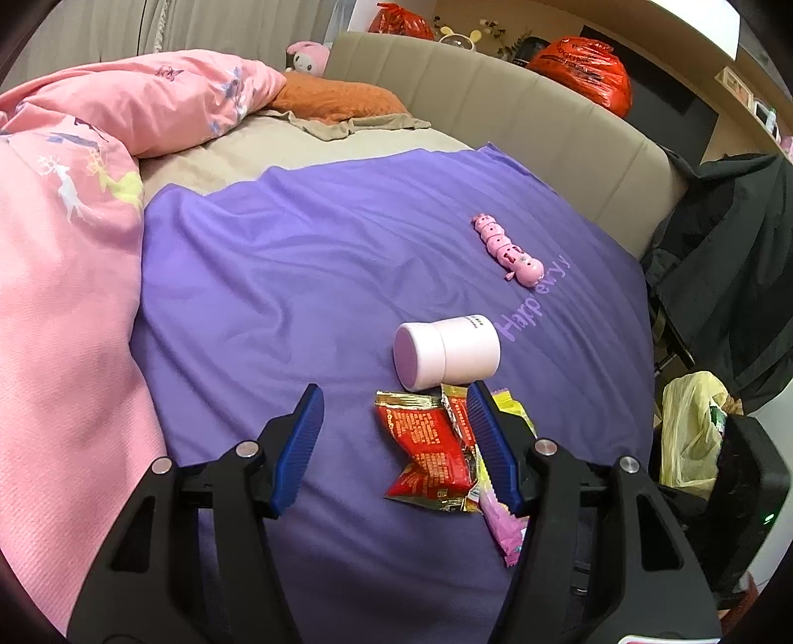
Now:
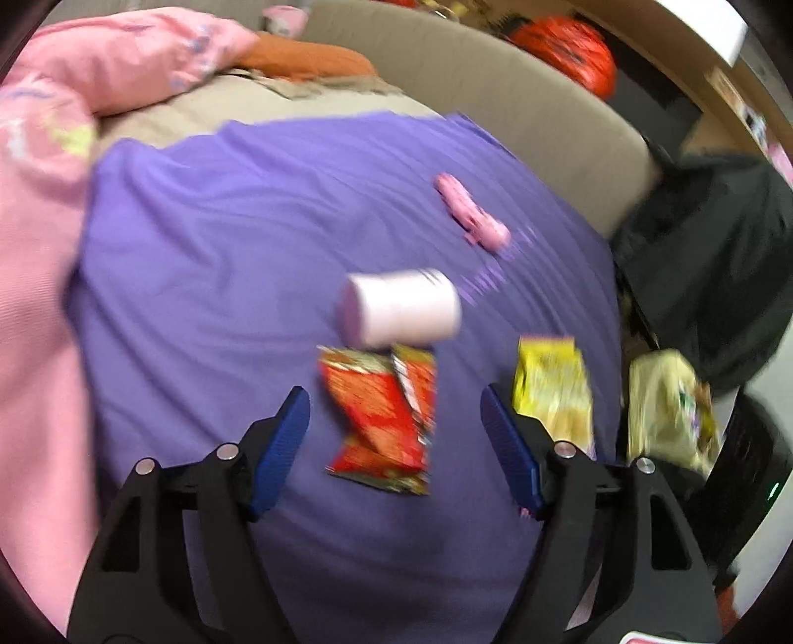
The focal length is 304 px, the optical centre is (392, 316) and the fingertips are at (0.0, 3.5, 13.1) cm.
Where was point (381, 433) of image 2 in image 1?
[430, 459]
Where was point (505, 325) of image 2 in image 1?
[543, 358]
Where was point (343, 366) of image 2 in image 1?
[398, 407]
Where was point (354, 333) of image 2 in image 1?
[409, 377]
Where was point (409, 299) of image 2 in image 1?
[455, 342]
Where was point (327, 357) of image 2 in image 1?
[385, 400]
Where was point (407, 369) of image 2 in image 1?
[454, 404]
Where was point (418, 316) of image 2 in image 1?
[464, 357]
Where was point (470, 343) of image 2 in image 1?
[510, 376]
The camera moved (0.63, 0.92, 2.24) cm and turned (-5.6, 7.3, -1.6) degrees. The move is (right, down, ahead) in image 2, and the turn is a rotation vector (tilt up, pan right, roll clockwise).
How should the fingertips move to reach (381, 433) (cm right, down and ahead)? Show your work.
In image 1: (430, 459)
Lens distortion: too large to triangulate
Depth by eye ≈ 13.9 cm
Right of the camera ≈ -0.6 cm
Down from the camera ≈ 5.6 cm
Offset = (right, down, depth) - fingertips = (-0.6, 5.6, 13.9) - (0.0, 3.5, 13.1) = (-0.6, 2.1, 0.8) cm
Between the fingers? no
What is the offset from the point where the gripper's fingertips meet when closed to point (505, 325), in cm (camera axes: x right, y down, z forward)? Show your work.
In image 1: (543, 358)
Lens distortion: too large to triangulate
Depth by eye ≈ 26.9 cm
Right of the camera ≈ 10.5 cm
Down from the camera ≈ 0.9 cm
Offset = (right, down, depth) - fingertips = (10.5, 0.9, 26.9) - (0.0, 3.5, 13.1) = (10.5, -2.6, 13.8) cm
Between the fingers? no
